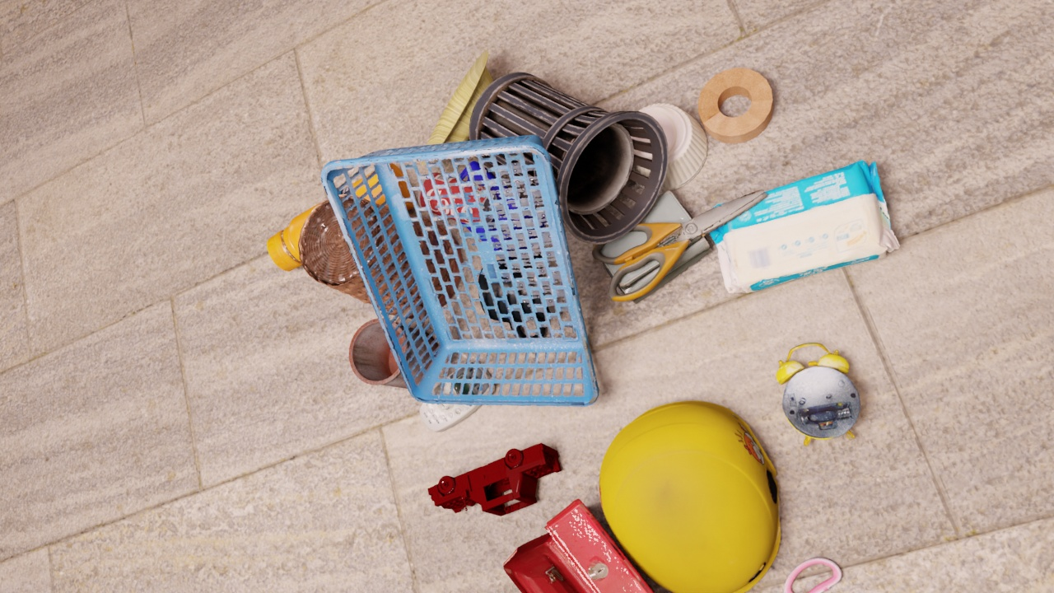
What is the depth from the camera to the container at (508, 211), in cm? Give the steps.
Opposite edges: (512, 160), (511, 250)
Actual size across the line of sight ≈ 12.6 cm
Apparent size = √((512 - 511)² + (250 - 160)²) = 90 px
Focal length ≈ 760 px
Depth = focal length × actual size / apparent size = 760 × 12.6 / 90 = 106.4 cm
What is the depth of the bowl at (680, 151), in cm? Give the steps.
Opposite edges: (655, 103), (681, 186)
Actual size across the line of sight ≈ 11.5 cm
Apparent size = √((681 - 655)² + (186 - 103)²) = 87 px
Depth = focal length × actual size / apparent size = 760 × 11.5 / 87 = 100.5 cm
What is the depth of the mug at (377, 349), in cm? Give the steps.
Opposite edges: (371, 319), (400, 387)
Actual size across the line of sight ≈ 10.3 cm
Apparent size = √((400 - 371)² + (387 - 319)²) = 74 px
Depth = focal length × actual size / apparent size = 760 × 10.3 / 74 = 105.8 cm
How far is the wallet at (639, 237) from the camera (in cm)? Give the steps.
Opposite edges: (612, 275), (690, 214)
Actual size across the line of sight ≈ 12.9 cm
Apparent size = √((690 - 612)² + (275 - 214)²) = 99 px
Depth = focal length × actual size / apparent size = 760 × 12.9 / 99 = 99.0 cm
